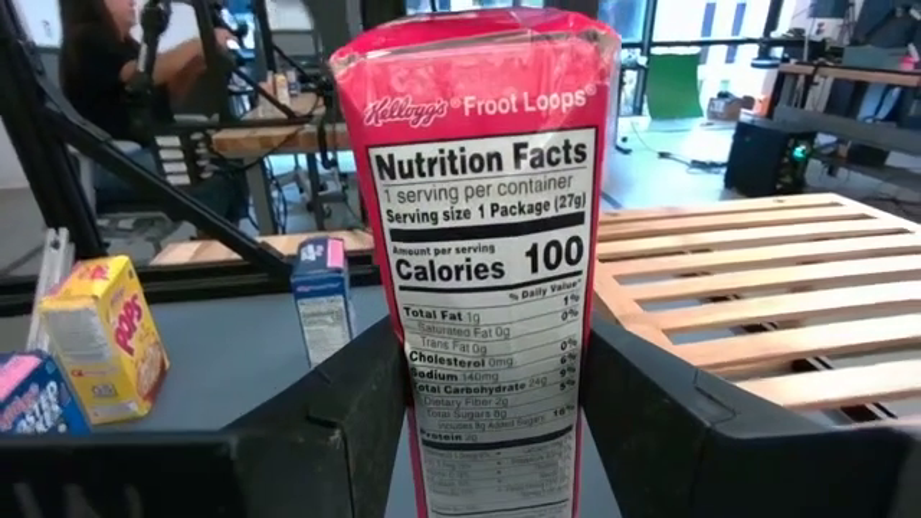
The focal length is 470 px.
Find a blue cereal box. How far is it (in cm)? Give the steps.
Location: (321, 268)
Opposite edges: (296, 305), (349, 296)
Apparent span = sqrt((349 - 296)^2 + (305 - 296)^2) = 54 px
True span ≈ 4.2 cm
Distance = focal length * true span / apparent span = 470 * 4.2 / 54 = 36.6 cm
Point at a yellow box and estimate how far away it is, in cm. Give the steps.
Location: (101, 328)
Opposite edges: (76, 263), (133, 416)
Apparent span = sqrt((133 - 76)^2 + (416 - 263)^2) = 163 px
True span ≈ 13.5 cm
Distance = focal length * true span / apparent span = 470 * 13.5 / 163 = 38.9 cm
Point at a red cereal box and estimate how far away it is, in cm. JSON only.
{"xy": [475, 88], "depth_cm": 7.2}
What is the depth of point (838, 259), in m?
0.281
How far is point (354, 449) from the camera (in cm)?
6.5
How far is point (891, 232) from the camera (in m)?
0.308
